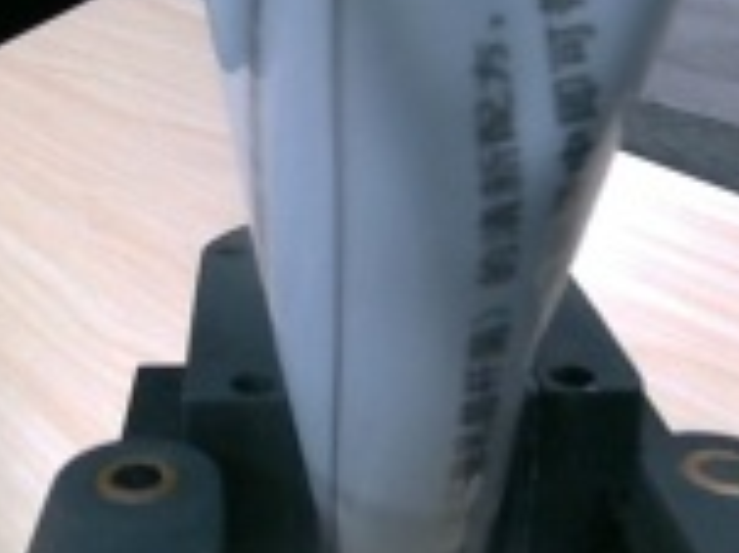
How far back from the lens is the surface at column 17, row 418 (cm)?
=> 41.5cm
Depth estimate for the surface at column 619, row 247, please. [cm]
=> 46.7cm
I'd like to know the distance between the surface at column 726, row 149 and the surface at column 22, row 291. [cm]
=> 137.0cm
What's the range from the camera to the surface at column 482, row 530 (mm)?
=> 81mm
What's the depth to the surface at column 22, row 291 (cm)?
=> 47.5cm
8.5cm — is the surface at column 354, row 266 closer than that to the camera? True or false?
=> True
